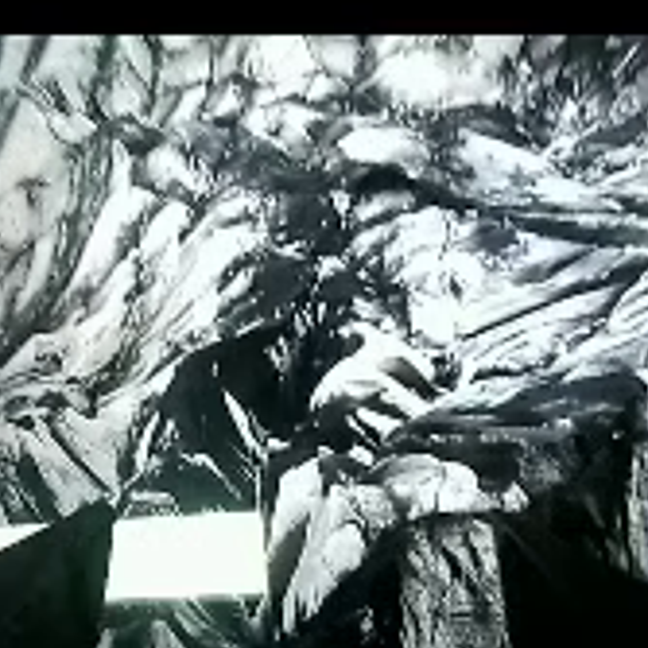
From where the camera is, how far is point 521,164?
37.7cm

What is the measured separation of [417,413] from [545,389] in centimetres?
5.4

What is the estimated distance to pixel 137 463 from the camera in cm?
40.4

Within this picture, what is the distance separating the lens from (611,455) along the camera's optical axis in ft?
1.227

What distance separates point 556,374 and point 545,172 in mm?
83

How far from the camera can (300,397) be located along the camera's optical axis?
0.393 metres

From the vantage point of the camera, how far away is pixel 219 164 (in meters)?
0.397

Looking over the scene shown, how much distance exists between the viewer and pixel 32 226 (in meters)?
0.410

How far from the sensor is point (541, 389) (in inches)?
14.87

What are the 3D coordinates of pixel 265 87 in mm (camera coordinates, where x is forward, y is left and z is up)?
(394, 25, 101)

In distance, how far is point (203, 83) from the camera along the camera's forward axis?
1.305 feet

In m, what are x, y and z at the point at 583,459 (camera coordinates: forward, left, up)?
(0.375, -0.109, -0.057)

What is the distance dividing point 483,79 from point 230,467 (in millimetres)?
197

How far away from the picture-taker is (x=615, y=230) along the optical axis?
0.372 m

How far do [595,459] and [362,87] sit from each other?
0.605ft

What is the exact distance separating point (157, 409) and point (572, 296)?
0.614ft

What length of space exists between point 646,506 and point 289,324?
0.169 metres

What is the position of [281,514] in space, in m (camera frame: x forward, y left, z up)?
(0.395, 0.019, -0.086)
